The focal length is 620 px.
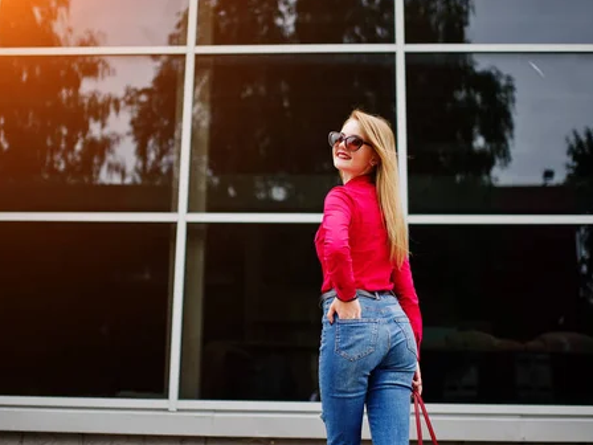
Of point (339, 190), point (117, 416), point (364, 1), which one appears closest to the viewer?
point (339, 190)

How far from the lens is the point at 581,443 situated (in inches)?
171

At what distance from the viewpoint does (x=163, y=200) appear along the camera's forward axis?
16.2 ft

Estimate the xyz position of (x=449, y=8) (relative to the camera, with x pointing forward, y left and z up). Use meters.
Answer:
(5.19, -1.28, 1.79)

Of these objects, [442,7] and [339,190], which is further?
[442,7]

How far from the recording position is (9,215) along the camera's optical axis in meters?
4.94

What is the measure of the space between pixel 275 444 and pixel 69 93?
10.8 ft

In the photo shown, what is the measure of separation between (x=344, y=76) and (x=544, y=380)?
9.31 ft

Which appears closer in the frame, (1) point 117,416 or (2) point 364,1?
(1) point 117,416

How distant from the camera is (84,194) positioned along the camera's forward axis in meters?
4.99

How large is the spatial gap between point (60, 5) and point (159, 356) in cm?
315

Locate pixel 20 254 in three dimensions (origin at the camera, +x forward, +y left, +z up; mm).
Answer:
(4940, 2227, -261)

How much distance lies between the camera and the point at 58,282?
4909 mm

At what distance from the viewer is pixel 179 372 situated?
4676 millimetres

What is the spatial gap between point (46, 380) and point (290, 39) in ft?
11.1

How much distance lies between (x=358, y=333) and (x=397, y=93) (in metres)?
2.99

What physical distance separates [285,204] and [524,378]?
2.24 metres

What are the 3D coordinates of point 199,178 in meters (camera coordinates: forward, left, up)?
(4.96, 0.78, 0.36)

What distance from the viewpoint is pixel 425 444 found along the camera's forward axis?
4.32 meters

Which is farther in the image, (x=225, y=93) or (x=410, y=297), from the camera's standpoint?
(x=225, y=93)

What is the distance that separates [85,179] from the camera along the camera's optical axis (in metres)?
5.03

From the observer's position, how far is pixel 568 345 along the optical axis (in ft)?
15.5

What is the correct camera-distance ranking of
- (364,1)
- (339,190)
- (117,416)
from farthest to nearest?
(364,1) → (117,416) → (339,190)
